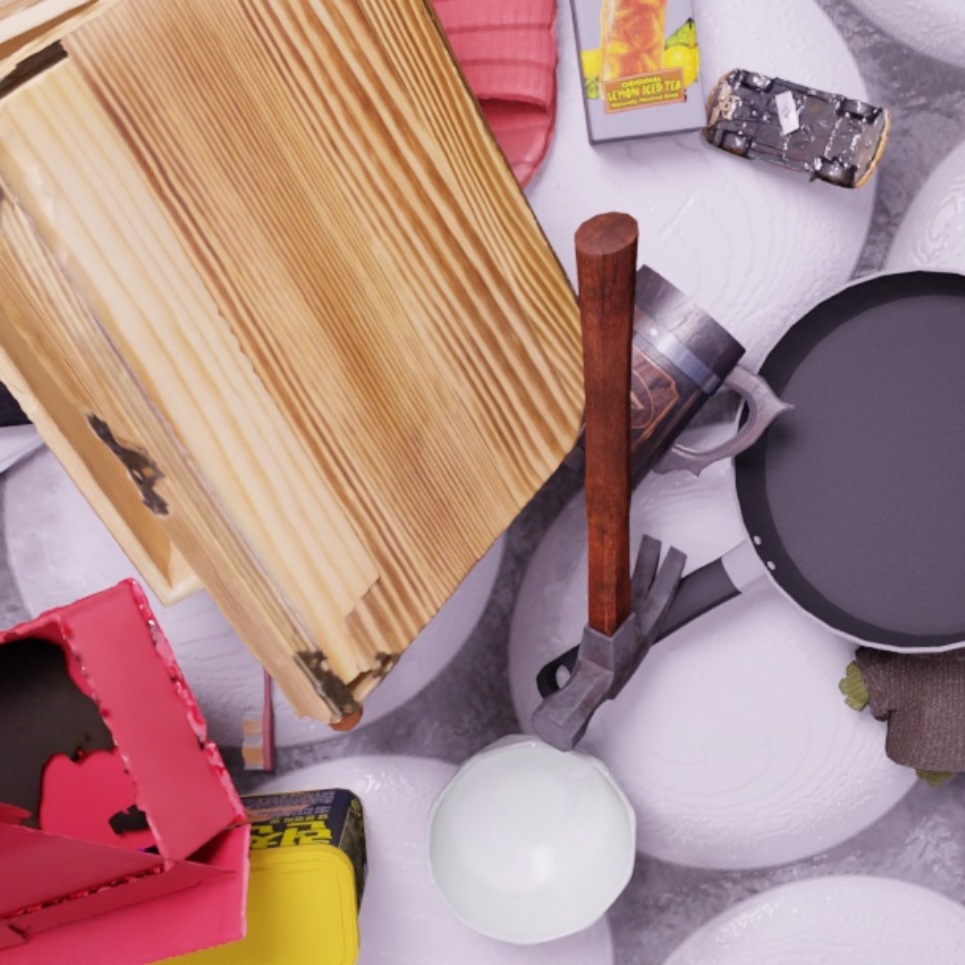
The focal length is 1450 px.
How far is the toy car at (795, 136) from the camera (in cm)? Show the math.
Endpoints: (706, 104), (884, 151)
True size ~ 10.0 cm
Size in pixels = sqrt((884 - 706)**2 + (151 - 104)**2) = 184 px
Distance = focal length * true size / size in pixels = 1450 * 10.0 / 184 = 78.8 cm
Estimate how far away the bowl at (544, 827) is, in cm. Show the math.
Endpoints: (532, 735), (532, 945)
True size ~ 11.9 cm
Size in pixels = 945 - 735 = 210 px
Distance = focal length * true size / size in pixels = 1450 * 11.9 / 210 = 82.2 cm
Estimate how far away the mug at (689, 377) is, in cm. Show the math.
Endpoints: (639, 266), (638, 483)
True size ~ 11.7 cm
Size in pixels = sqrt((639 - 638)**2 + (483 - 266)**2) = 217 px
Distance = focal length * true size / size in pixels = 1450 * 11.7 / 217 = 78.2 cm
